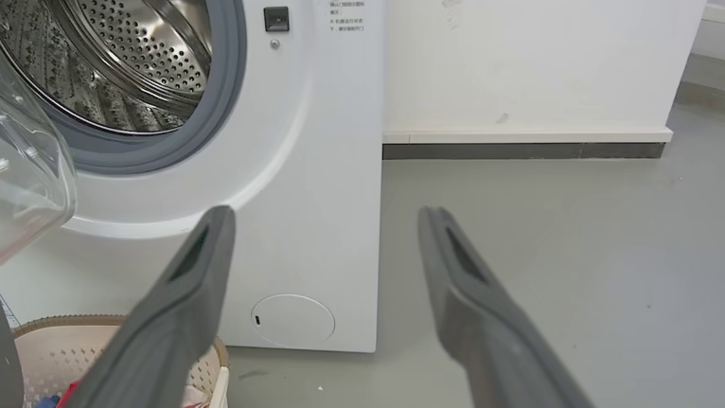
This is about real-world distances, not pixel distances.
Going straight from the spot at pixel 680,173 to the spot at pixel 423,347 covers 777 mm.
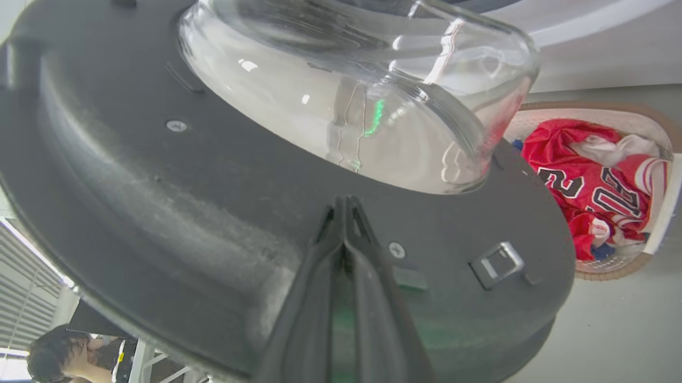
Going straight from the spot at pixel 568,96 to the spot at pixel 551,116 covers 81 mm.
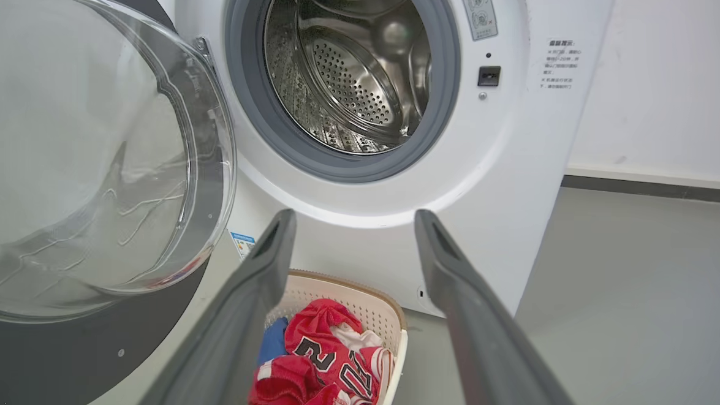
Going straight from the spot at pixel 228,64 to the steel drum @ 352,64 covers 381 mm.
